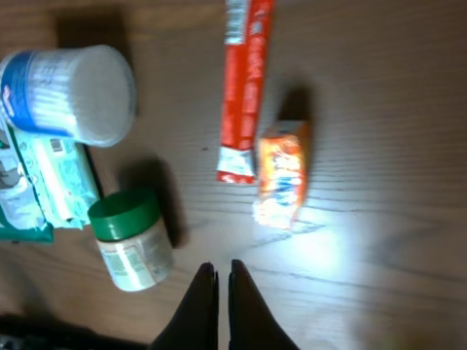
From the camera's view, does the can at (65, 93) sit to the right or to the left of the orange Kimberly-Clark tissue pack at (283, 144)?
left
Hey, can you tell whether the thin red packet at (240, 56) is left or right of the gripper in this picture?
right
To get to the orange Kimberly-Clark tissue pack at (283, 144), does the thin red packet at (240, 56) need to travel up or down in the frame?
down
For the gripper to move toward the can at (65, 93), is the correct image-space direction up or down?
up
